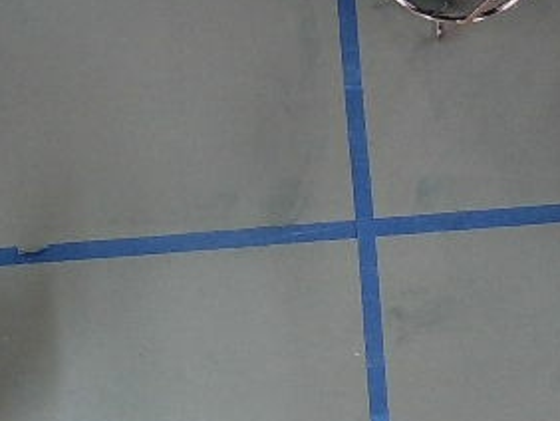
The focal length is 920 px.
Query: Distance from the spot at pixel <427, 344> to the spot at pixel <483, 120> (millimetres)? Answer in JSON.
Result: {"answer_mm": 125}
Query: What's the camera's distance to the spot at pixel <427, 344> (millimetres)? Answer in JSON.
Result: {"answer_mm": 500}
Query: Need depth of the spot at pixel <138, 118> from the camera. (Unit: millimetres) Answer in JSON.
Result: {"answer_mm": 496}
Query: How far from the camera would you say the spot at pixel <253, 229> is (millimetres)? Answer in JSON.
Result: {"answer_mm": 498}
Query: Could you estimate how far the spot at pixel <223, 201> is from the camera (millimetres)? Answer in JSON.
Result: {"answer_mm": 497}
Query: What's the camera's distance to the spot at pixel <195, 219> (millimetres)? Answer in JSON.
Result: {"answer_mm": 497}
